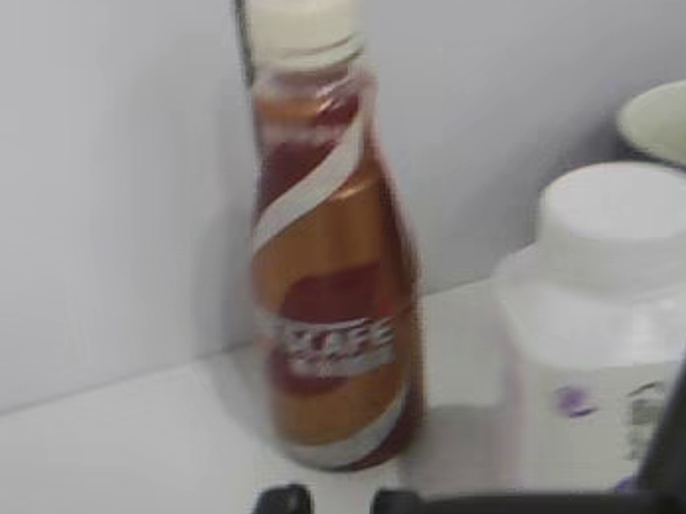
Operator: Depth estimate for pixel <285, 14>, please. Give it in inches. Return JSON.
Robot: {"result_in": 10.5}
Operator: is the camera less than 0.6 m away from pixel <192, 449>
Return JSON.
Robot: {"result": true}
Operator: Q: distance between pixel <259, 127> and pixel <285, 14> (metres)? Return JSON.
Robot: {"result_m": 0.038}
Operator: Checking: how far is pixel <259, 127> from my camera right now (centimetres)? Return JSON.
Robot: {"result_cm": 29.3}
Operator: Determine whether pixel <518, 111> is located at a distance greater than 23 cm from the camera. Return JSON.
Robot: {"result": true}
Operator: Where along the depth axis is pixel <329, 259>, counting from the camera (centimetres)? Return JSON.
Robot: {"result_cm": 29.6}
